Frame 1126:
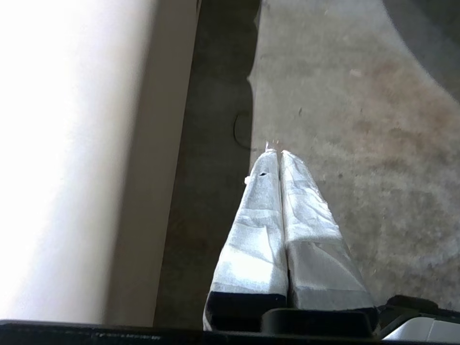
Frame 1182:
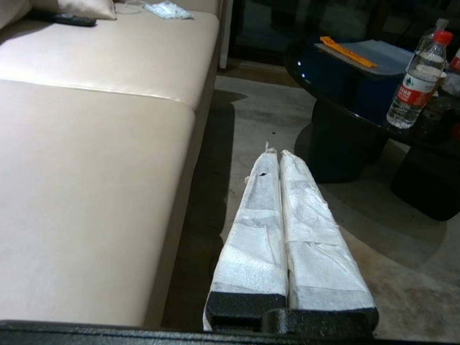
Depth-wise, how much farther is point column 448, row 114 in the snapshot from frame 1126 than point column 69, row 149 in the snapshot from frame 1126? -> around 48.2 cm
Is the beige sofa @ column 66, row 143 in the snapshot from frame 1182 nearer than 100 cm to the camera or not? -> yes
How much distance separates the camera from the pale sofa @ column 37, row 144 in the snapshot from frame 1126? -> around 21.7 cm
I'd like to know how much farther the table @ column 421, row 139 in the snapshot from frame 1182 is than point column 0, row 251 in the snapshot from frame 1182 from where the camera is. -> around 34.4 cm
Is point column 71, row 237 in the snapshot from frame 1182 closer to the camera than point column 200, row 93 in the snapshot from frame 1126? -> yes
